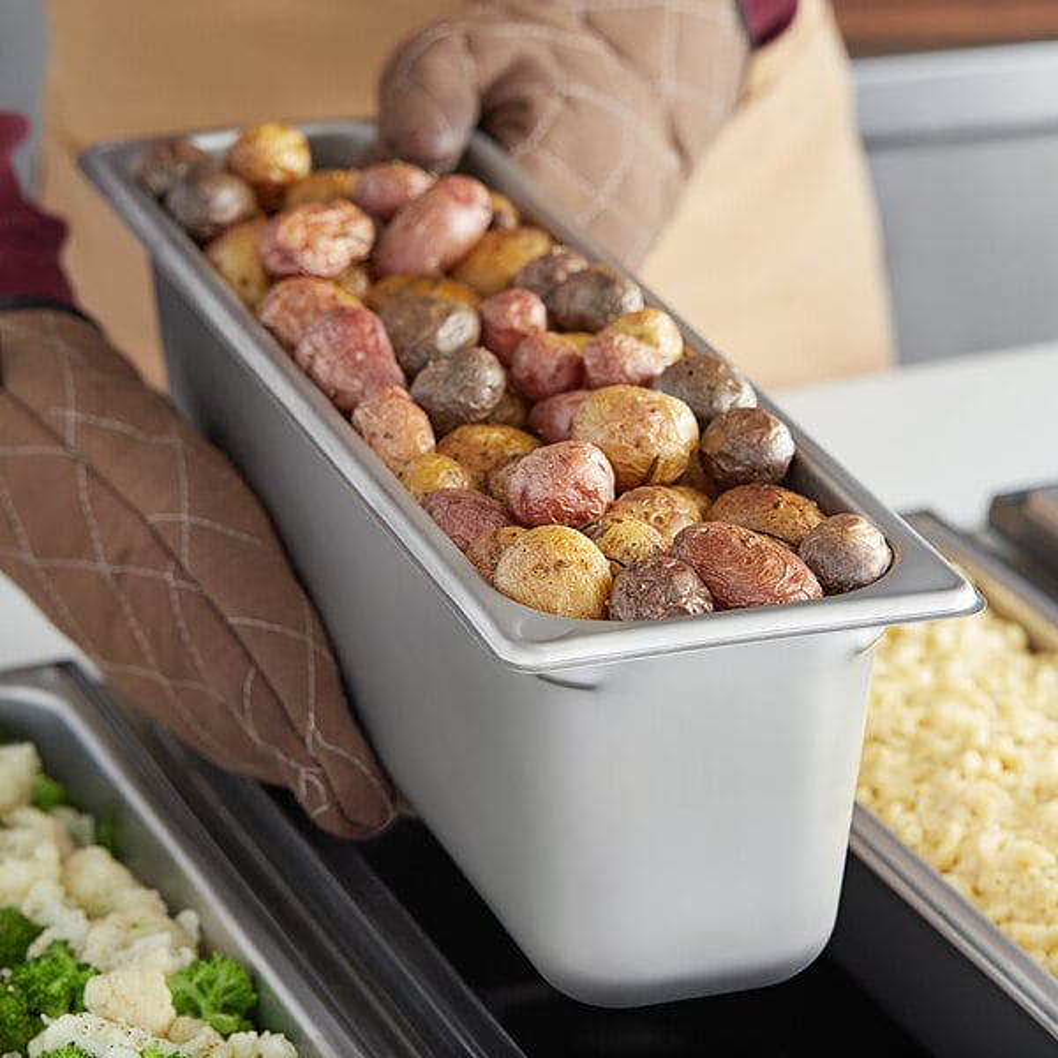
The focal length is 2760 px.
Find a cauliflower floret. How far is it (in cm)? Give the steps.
Pixel: (138, 942)
Endpoints: (85, 940), (196, 947)
Size in pixels = √((196 − 85)² + (947 − 940)²) = 111 px
Physical size ≈ 4.2 cm
Distance from the camera = focal length × physical size ÷ size in pixels = 2760 × 4.2 ÷ 111 = 104.4 cm
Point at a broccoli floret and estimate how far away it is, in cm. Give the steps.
Pixel: (216, 993)
Endpoints: (175, 976), (251, 1009)
Size in pixels = √((251 − 175)² + (1009 − 976)²) = 83 px
Physical size ≈ 3.0 cm
Distance from the camera = focal length × physical size ÷ size in pixels = 2760 × 3.0 ÷ 83 = 99.8 cm
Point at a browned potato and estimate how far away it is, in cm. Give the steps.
Pixel: (745, 566)
Endpoints: (676, 540), (820, 596)
Size in pixels = √((820 − 676)² + (596 − 540)²) = 155 px
Physical size ≈ 5.0 cm
Distance from the camera = focal length × physical size ÷ size in pixels = 2760 × 5.0 ÷ 155 = 89.0 cm
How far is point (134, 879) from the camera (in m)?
1.109
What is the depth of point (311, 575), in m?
1.064
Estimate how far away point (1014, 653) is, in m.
1.254
